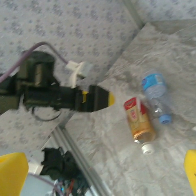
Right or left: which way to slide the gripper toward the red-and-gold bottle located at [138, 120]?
right
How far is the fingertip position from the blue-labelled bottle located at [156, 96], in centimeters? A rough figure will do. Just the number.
45
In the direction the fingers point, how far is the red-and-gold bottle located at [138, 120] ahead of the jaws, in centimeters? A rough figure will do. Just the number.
33
